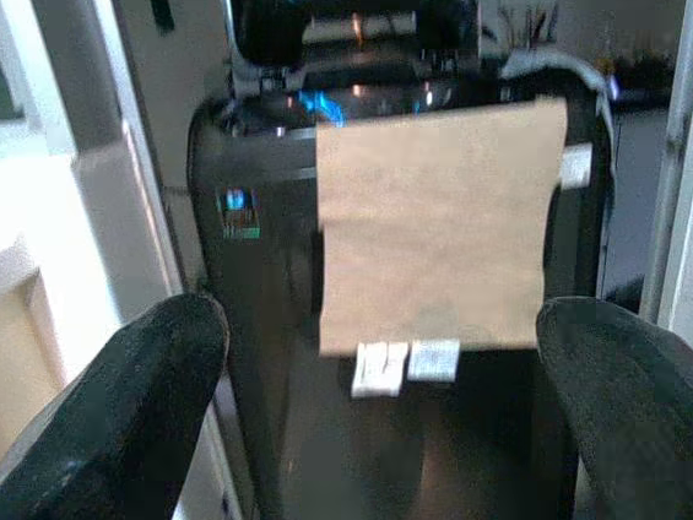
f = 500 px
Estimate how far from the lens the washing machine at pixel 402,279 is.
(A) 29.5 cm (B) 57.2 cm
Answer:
B
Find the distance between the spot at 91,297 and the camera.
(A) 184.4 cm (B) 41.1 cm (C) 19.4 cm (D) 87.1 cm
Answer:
B
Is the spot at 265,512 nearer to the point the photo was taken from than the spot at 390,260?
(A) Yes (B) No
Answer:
B
